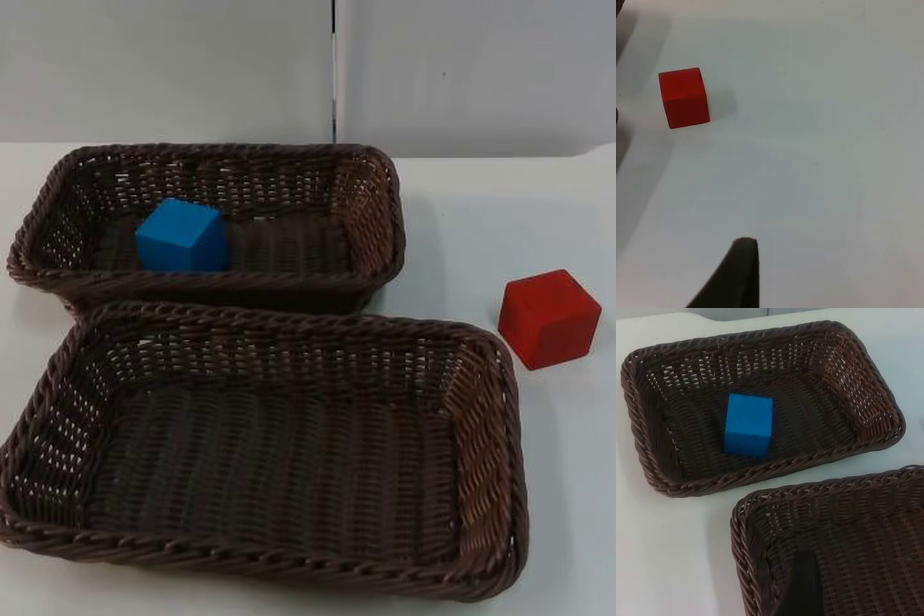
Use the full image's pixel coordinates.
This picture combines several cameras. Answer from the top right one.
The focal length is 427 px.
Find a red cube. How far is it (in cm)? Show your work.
Location: (683, 96)
Edge pixels: (679, 69), (688, 125)
Span in pixels = √((688 - 679)² + (125 - 69)²) = 57 px
Real span ≈ 6.7 cm
Depth = focal length × real span / span in pixels = 427 × 6.7 / 57 = 50.2 cm
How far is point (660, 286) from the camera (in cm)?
39.2
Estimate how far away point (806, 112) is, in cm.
53.8
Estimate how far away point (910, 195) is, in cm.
45.8
